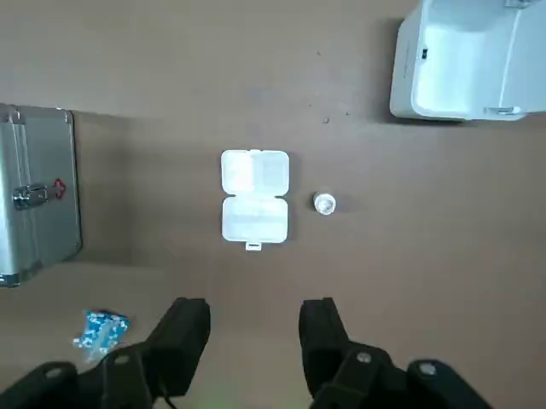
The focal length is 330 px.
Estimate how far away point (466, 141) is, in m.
0.529
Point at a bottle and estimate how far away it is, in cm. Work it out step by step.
Location: (323, 203)
Edges: (312, 204), (336, 204)
Span in pixels = 336 - 312 = 24 px
Physical span ≈ 3.8 cm
Distance = focal length · physical span / span in pixels = 330 · 3.8 / 24 = 52.2 cm
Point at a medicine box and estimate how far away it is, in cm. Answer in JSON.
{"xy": [255, 196], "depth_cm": 55.2}
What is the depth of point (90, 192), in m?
0.576
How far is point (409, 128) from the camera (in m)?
0.529
